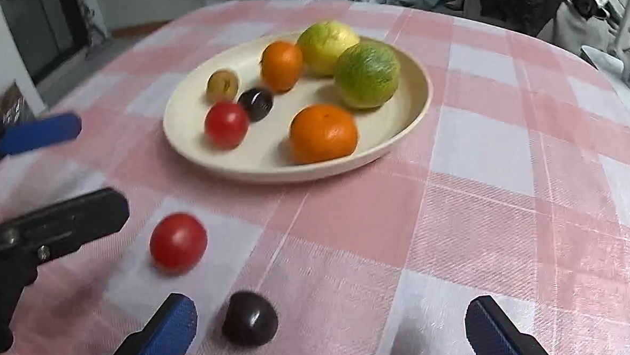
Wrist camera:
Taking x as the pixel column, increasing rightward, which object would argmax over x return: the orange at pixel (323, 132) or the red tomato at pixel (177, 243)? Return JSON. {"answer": "the orange"}
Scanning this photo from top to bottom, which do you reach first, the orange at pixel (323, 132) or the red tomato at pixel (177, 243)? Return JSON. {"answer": "the orange"}
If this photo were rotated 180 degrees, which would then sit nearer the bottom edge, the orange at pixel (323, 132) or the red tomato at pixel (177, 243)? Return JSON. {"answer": "the orange"}
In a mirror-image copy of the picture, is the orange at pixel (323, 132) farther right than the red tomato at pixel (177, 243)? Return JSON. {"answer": "no"}
